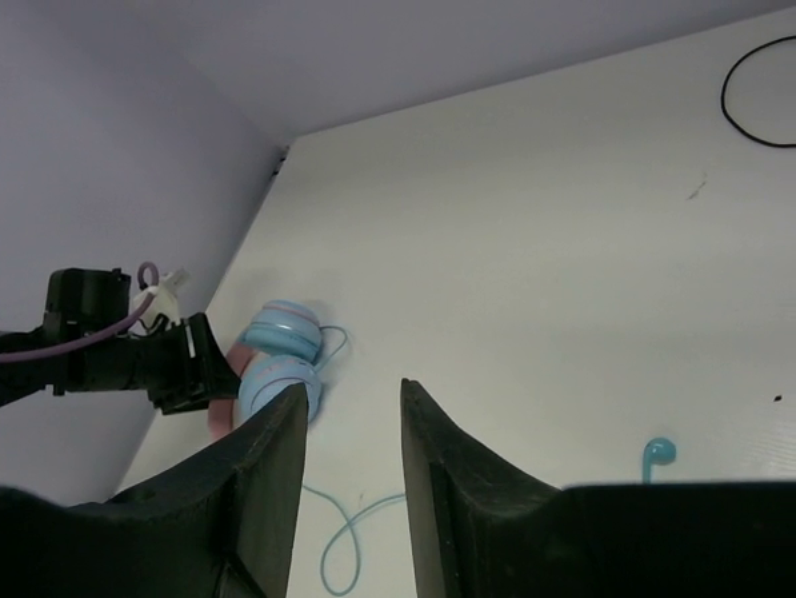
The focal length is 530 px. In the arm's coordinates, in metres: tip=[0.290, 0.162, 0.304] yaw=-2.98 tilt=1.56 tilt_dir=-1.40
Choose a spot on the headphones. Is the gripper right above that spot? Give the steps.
Headphones: pixel (284, 333)
Where the gripper would land: (634, 584)
Error right in the picture ~ -0.263 m
Error up in the picture ~ 0.275 m
Picture right, in the arm's axes = (cos(yaw), sin(yaw)) = (cos(-2.98), sin(-2.98)) = (-0.987, -0.161)
Picture up, in the arm's axes = (-sin(yaw), cos(yaw)) = (0.161, -0.987)
Move = error right * picture right + error up * picture up = -0.263 * (-0.987, -0.161) + 0.275 * (0.161, -0.987) = (0.304, -0.229) m
Target = tip + move = (0.290, 0.162) + (0.304, -0.229) = (0.594, -0.067) m
Distance to move = sqrt(0.304**2 + (-0.229)**2) = 0.381 m
Lined up (within 0.02 m)? 0.381 >= 0.02, so no
